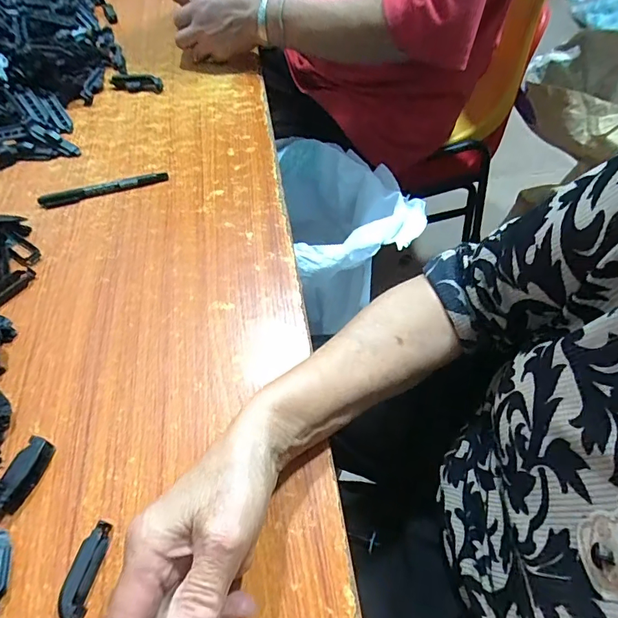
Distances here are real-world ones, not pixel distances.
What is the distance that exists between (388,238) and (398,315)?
344 millimetres

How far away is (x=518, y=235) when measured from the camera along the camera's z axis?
11.69 inches

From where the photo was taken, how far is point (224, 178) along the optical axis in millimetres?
507

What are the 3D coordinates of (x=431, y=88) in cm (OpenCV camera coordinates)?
(19.4, -34.9, 70.2)

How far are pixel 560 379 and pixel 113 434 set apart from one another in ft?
1.007

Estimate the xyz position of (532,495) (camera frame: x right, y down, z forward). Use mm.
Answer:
(128, 107, 254)

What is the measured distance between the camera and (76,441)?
33.4 cm

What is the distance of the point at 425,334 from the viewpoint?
0.332 m

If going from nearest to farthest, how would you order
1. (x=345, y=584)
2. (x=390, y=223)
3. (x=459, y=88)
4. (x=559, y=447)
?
1. (x=559, y=447)
2. (x=345, y=584)
3. (x=390, y=223)
4. (x=459, y=88)

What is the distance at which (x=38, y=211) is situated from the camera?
480 millimetres

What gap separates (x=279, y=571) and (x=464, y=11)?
657 millimetres

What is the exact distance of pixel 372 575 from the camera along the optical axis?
36.9 centimetres

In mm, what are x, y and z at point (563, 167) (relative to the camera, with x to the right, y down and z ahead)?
(892, -495, 1554)

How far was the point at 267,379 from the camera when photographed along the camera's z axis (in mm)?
361

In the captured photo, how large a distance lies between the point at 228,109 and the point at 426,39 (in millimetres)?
277

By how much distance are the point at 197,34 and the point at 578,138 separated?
63.4cm

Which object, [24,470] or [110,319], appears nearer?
[24,470]

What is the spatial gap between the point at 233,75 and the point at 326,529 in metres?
0.600

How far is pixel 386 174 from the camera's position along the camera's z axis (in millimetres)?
731

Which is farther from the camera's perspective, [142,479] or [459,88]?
[459,88]

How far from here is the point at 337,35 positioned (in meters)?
0.588

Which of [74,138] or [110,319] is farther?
[74,138]

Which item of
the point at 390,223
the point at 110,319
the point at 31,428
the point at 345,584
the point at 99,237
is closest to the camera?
the point at 345,584
